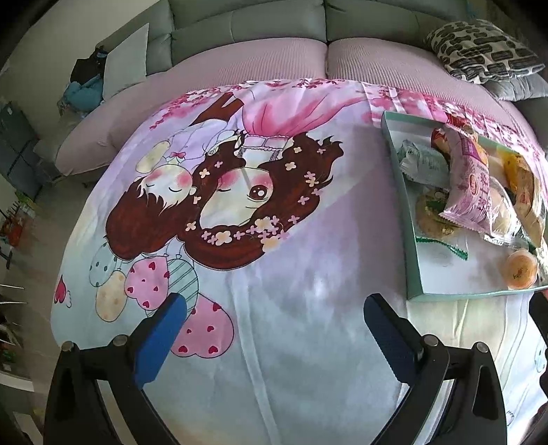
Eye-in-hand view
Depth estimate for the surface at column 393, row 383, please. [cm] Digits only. 11
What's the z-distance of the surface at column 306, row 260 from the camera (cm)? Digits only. 18
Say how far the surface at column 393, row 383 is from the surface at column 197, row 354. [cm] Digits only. 17
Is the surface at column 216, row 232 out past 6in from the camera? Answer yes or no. yes
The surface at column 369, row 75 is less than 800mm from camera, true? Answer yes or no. yes
